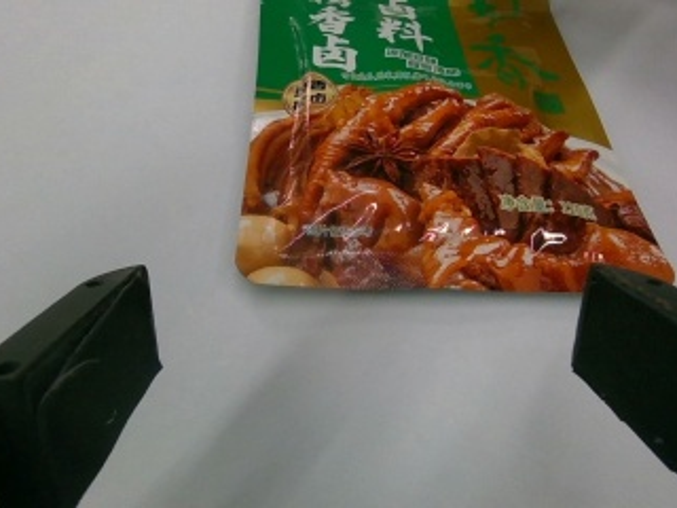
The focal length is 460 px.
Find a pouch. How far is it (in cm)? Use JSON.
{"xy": [432, 180], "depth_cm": 18.1}
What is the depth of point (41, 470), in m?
0.06
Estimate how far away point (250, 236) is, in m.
0.17
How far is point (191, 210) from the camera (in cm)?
18.0
